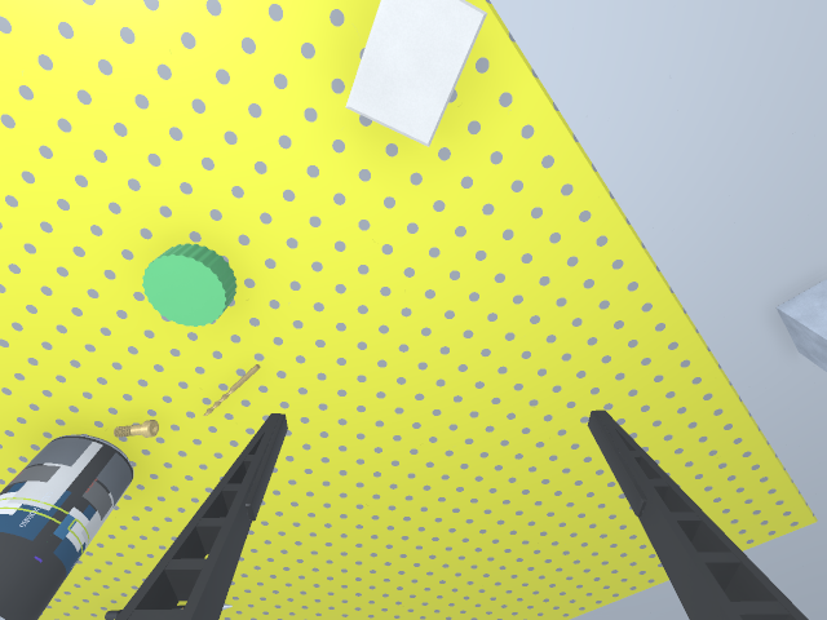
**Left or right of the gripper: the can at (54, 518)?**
Left

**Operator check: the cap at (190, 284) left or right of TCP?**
Left

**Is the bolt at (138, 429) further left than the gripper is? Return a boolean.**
True

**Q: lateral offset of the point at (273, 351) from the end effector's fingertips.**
10.3 centimeters to the left

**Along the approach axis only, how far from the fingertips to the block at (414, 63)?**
8.3 centimeters

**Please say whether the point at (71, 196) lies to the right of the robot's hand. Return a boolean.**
False

